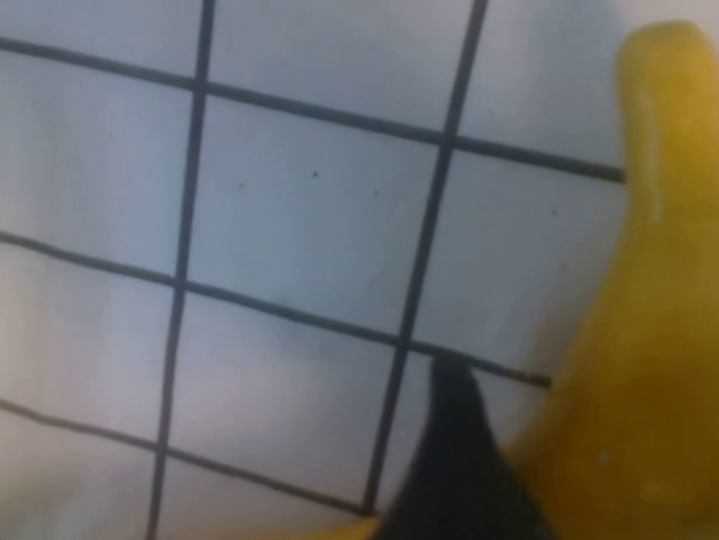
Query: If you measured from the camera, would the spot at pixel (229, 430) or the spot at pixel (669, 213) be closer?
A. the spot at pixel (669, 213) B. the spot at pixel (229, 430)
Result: A.
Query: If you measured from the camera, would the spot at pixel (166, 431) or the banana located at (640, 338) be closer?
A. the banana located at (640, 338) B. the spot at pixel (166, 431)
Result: A.
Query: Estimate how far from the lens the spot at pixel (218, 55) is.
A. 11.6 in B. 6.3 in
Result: B.
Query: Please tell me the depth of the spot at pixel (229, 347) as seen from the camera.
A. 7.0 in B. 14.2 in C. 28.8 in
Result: A.
